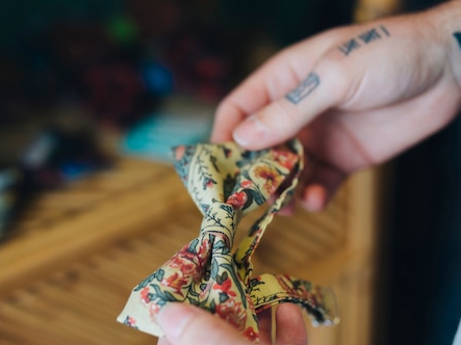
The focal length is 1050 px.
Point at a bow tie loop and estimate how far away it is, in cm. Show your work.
Pixel: (214, 248)
Edge pixels: (160, 334), (256, 153)
Span in pixels = √((256 - 160)² + (334 - 153)²) = 205 px
True span ≈ 10.5 cm
Depth = focal length · true span / span in pixels = 1050 · 10.5 / 205 = 53.8 cm
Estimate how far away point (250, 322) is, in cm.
50.4
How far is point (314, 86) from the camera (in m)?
0.613
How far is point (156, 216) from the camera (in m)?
0.743
